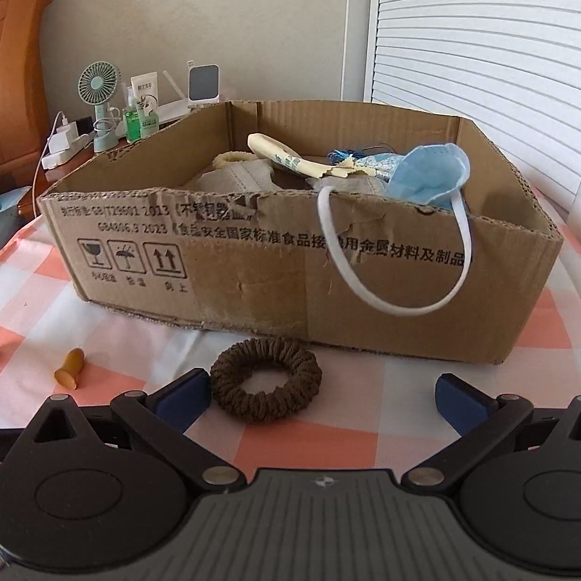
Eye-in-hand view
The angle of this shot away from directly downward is 47 degrees.
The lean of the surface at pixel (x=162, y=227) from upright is 3 degrees.
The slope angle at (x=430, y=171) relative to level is 61 degrees.
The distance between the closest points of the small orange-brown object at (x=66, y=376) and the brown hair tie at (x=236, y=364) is 8 centimetres.
